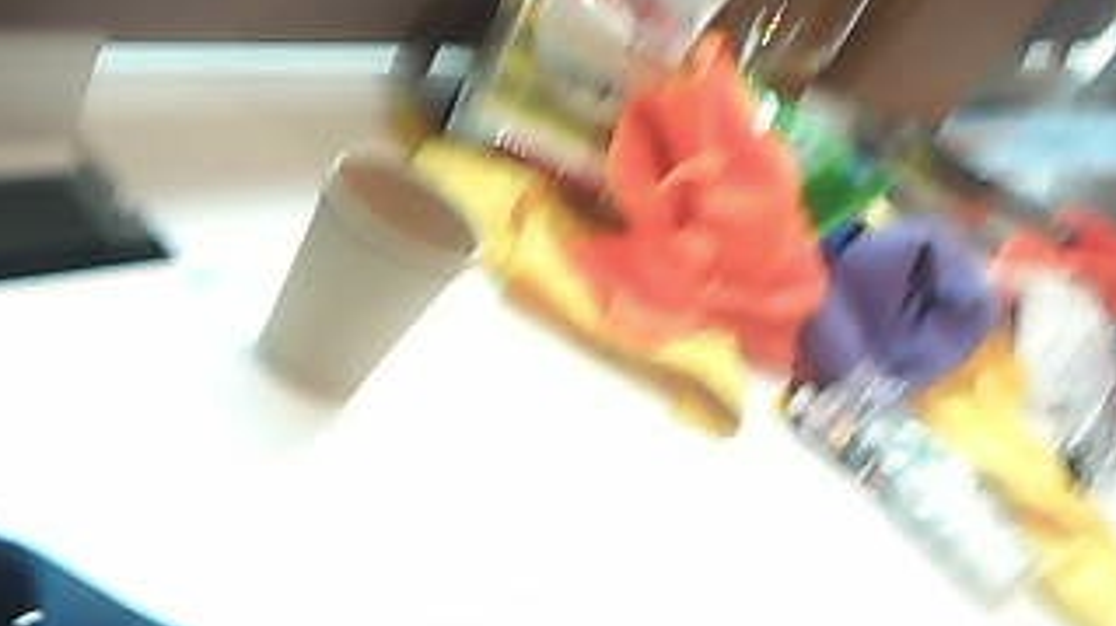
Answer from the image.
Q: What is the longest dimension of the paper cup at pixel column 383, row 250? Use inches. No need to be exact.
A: 4in or so.
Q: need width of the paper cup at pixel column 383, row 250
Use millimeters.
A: 60mm, roughly.
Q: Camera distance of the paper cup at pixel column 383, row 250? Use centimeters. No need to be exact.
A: Its depth is about 67cm.
